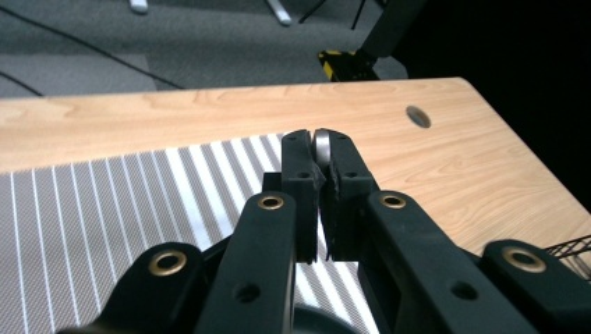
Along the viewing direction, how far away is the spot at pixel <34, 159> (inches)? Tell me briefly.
About 9.8 inches.
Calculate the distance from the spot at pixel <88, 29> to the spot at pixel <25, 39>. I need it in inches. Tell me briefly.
approx 8.2 inches
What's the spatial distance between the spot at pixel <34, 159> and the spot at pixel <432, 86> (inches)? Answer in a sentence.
My estimate is 24.1 inches.
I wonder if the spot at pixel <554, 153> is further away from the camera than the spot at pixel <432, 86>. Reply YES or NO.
YES.
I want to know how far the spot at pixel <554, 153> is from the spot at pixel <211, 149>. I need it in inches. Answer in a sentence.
My estimate is 49.0 inches.
